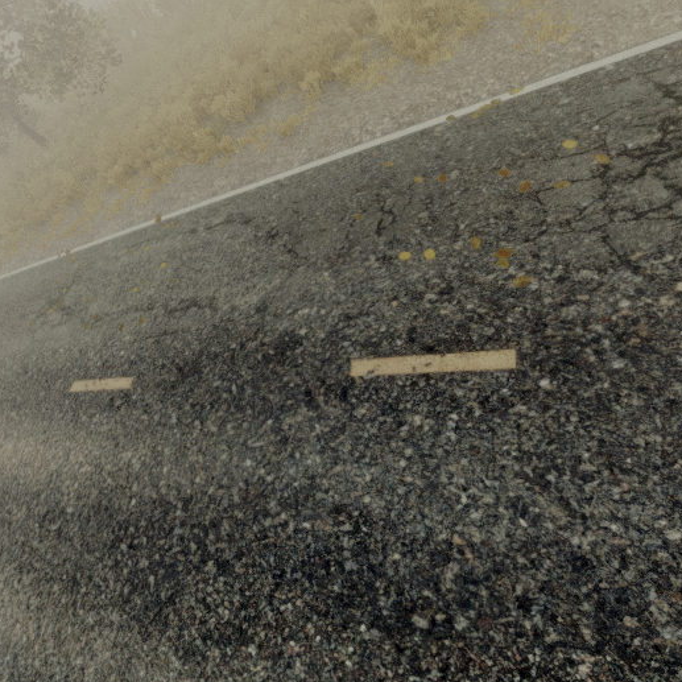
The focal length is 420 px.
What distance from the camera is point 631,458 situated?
301cm

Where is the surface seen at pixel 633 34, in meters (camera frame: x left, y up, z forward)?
(-3.37, 3.56, 4.96)

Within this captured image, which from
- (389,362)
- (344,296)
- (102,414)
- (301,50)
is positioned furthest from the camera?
(301,50)

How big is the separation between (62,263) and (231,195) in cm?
515

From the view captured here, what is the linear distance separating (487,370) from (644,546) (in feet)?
4.82

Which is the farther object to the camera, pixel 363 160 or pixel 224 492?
pixel 363 160

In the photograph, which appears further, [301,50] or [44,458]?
[301,50]

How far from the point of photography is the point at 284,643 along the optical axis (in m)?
3.49

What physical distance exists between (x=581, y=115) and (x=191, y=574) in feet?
20.1

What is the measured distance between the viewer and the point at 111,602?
4405 millimetres

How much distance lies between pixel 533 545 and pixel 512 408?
950 mm

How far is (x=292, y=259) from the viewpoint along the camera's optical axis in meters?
5.53

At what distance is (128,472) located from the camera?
508 cm

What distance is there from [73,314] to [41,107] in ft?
63.4

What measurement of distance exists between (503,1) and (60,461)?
9563mm

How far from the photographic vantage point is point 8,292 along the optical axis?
10.1 m

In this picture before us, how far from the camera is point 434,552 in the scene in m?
3.28

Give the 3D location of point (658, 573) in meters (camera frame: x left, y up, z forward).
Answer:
(-1.85, -1.35, 2.73)

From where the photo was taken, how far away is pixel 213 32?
468 inches

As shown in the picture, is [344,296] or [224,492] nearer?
[224,492]

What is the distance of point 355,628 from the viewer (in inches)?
130

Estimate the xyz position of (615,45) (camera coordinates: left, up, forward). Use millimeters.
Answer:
(-3182, 3462, 4987)

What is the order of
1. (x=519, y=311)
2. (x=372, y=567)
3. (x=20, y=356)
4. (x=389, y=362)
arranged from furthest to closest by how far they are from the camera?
(x=20, y=356) → (x=389, y=362) → (x=519, y=311) → (x=372, y=567)
